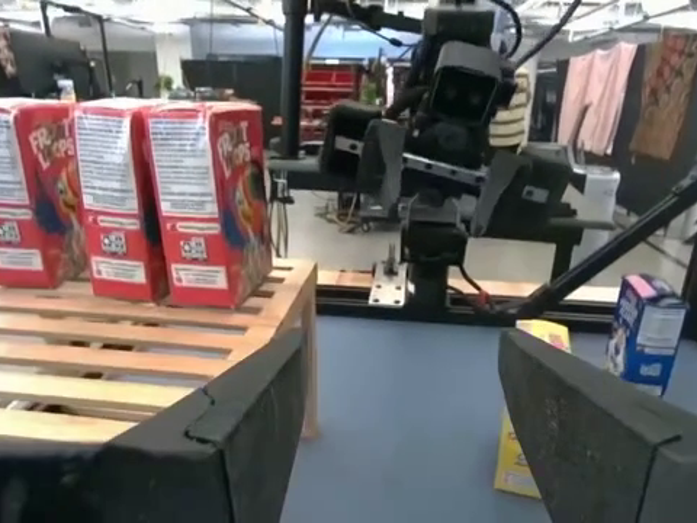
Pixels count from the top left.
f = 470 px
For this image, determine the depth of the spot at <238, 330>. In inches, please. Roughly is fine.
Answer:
11 inches
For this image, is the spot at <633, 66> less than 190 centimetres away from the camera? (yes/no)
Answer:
no
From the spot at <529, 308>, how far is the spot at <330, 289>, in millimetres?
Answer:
290 millimetres
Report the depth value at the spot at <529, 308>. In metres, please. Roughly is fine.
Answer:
0.64 metres
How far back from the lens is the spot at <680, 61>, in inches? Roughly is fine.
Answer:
134 inches
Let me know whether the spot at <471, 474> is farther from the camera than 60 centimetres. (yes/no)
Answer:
no
